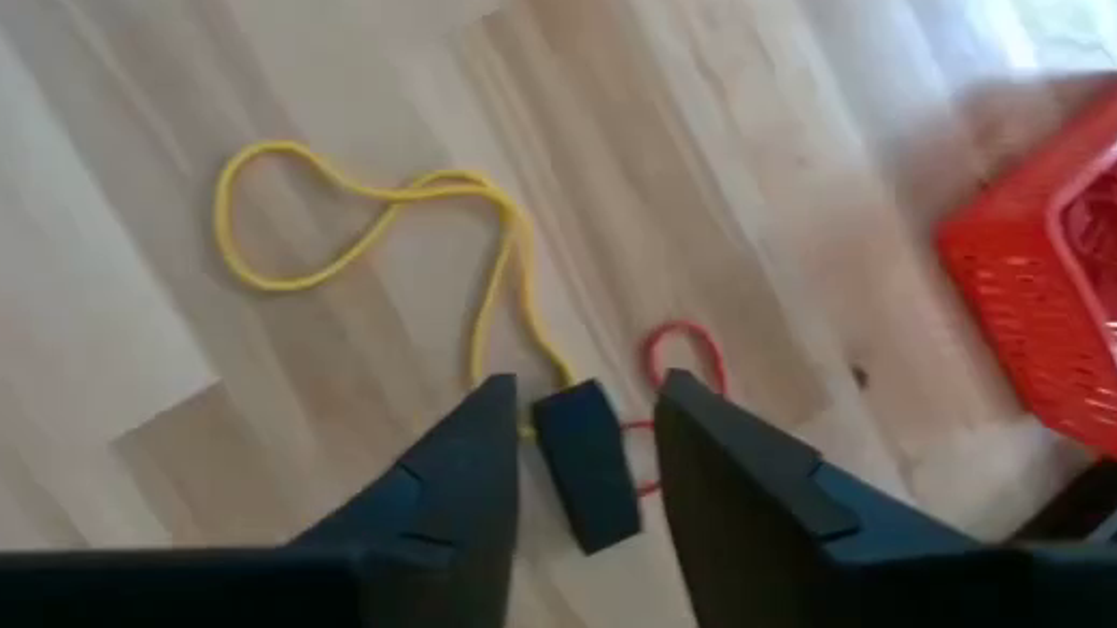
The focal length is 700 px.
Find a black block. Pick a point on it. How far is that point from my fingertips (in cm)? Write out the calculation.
Where the fingertips would meet: at (597, 399), depth ≈ 10.9 cm
Black block: at (575, 420), depth ≈ 20.7 cm
Ahead = object depth - fingertip depth = 20.7 - 10.9 = 9.8 cm
Right of the fingertips ≈ 0.3 cm
Down from the fingertips ≈ 2.3 cm
Straight-line distance = √(ahead² + right² + down²) = √(9.8² + 0.3² + 2.3²) = 10.1 cm
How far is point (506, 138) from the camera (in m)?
0.215
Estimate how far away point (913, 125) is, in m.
0.254
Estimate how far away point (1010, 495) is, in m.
0.265
